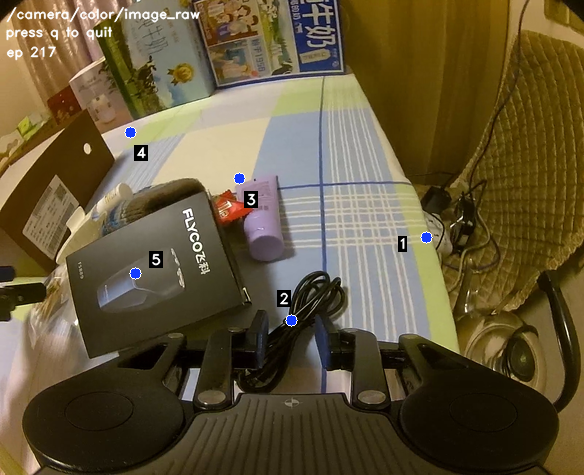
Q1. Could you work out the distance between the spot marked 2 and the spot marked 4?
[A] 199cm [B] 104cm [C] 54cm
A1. C

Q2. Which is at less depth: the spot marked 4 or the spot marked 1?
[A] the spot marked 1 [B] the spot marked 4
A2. A

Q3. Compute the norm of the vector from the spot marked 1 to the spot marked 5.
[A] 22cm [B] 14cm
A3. A

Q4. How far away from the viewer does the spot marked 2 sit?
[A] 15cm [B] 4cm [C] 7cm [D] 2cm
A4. A

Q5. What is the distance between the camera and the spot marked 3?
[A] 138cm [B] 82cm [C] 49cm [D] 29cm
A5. D

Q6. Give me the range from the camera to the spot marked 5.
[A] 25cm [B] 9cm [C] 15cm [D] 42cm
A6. C

